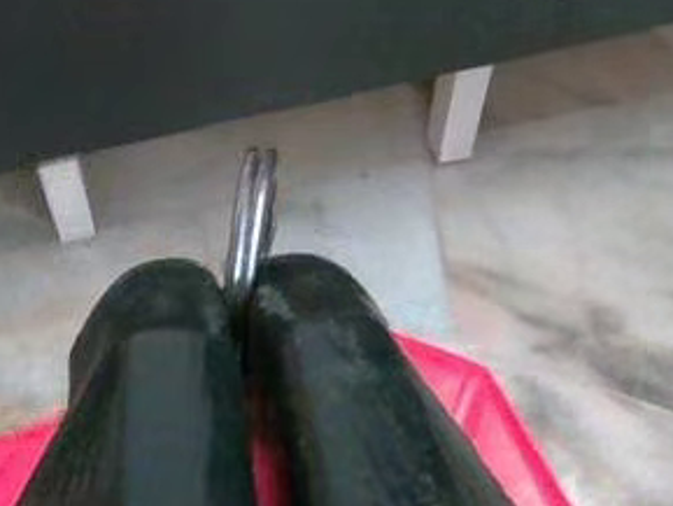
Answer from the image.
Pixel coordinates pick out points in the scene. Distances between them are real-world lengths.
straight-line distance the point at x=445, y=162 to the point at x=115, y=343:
0.963 m
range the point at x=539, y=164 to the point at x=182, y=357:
0.986 m
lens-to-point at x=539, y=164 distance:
1.022 m
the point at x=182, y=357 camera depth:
0.066 m
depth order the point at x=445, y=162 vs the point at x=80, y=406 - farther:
the point at x=445, y=162
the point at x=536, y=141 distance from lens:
1.042 m
